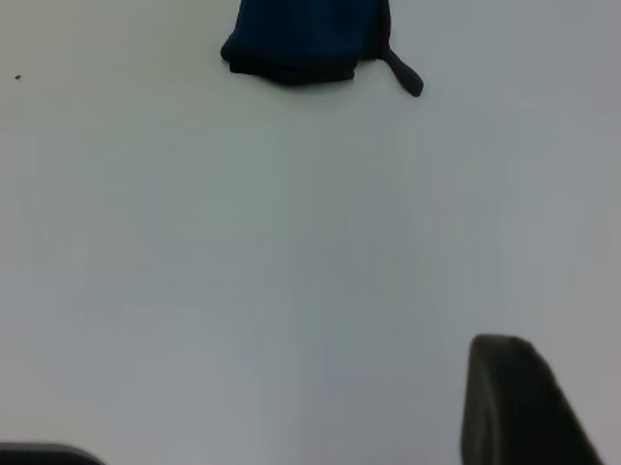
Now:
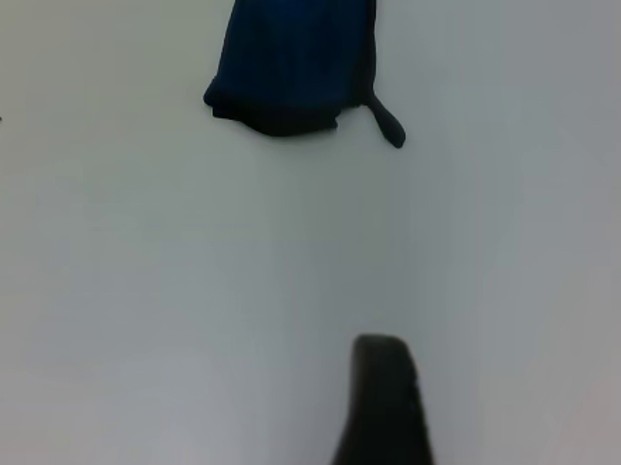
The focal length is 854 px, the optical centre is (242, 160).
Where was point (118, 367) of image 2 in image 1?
[134, 301]
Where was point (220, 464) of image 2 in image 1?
[241, 395]
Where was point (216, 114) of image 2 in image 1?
[233, 69]
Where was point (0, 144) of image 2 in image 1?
[17, 98]
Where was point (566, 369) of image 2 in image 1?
[604, 301]
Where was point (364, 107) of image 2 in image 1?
[380, 61]
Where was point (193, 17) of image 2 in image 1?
out of view
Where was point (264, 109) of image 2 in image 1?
[280, 60]
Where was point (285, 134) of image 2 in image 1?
[302, 83]
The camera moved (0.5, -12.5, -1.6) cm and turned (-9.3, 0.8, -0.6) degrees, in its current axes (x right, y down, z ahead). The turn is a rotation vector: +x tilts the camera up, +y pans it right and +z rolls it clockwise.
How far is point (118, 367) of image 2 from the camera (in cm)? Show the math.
Same point in image 1: (134, 301)
Lens distortion: small
Without the rotation = (134, 301) rotated by (9.3, -0.8, 0.6) degrees = (123, 160)
Shift in y = 160 - 367 = -207 px
Pixels from centre = 160 - 160 = 0 px
Depth = (focal length * move down - pixels from centre * move ahead) / shift = (854 * (-12.5) - 0 * (-1.6)) / (-207) = (-10675 - 0) / (-207) = -10675 / (-207) = 51.6 cm
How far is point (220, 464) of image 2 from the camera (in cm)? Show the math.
Same point in image 1: (241, 395)
Lens distortion: small
Without the rotation = (241, 395) rotated by (9.3, -0.8, 0.6) degrees = (228, 251)
Shift in y = 251 - 464 = -213 px
Pixels from centre = 251 - 160 = 91 px
Depth = (focal length * move down - pixels from centre * move ahead) / shift = (854 * (-12.5) - 91 * (-1.6)) / (-213) = (-10675 - (-145.6)) / (-213) = -10529.4 / (-213) = 49.4 cm
